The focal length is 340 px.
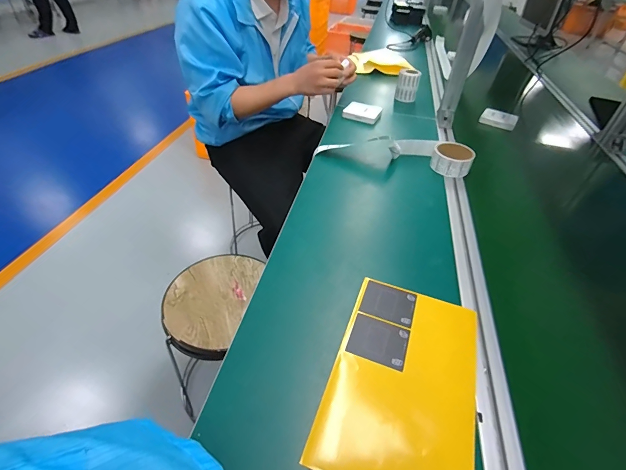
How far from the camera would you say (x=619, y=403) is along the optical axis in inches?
33.04

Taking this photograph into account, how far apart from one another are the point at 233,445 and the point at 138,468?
0.161m

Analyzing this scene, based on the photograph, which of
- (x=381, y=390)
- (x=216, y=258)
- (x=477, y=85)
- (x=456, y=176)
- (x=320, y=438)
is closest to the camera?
(x=320, y=438)

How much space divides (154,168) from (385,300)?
6.212 ft

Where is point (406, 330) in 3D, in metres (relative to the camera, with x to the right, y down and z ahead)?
(0.126, 0.129, 0.459)

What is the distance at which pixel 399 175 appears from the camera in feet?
2.585

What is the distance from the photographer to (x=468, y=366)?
1.385ft

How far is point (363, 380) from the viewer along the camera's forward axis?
40.4 centimetres

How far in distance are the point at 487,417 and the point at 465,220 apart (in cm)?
37.7

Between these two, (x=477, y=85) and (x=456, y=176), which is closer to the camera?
(x=456, y=176)

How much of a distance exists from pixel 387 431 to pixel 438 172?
0.565m

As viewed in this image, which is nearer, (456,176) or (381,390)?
(381,390)

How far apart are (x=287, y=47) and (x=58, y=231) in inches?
56.57

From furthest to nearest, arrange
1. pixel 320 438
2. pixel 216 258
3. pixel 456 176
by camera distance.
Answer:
pixel 216 258 > pixel 456 176 > pixel 320 438

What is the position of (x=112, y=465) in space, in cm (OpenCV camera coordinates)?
(-12.3, 14.2, 21.0)

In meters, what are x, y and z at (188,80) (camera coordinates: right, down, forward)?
(-0.341, -0.424, 0.940)

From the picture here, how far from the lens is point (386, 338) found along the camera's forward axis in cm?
44.9

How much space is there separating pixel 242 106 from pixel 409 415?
851 millimetres

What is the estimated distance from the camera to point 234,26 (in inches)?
34.56

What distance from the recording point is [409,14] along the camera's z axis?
2.089m

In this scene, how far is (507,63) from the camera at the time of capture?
1990mm

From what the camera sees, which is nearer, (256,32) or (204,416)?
(204,416)

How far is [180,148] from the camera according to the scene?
6.760ft
